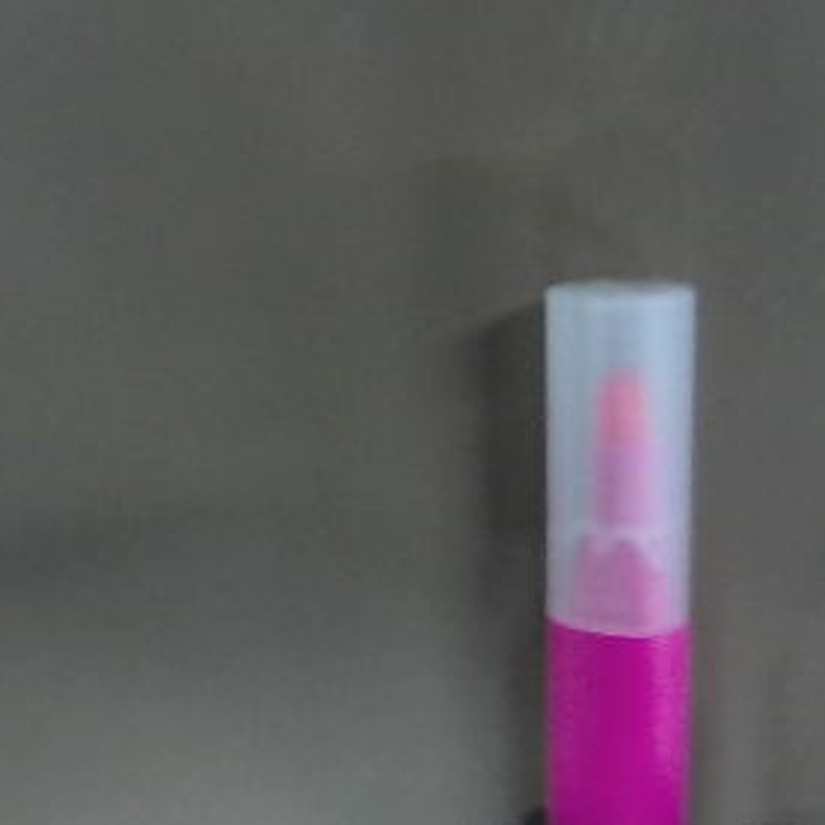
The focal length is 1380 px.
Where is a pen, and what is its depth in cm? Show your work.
Location: (621, 339)
Edge pixels: (550, 704), (689, 704)
Span in the image = 689 − 550 = 139 px
True span ≈ 1.5 cm
Depth = focal length × true span ÷ span in the image = 1380 × 1.5 ÷ 139 = 14.9 cm
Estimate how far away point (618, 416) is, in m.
0.14
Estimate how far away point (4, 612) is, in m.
0.17
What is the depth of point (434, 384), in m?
0.16
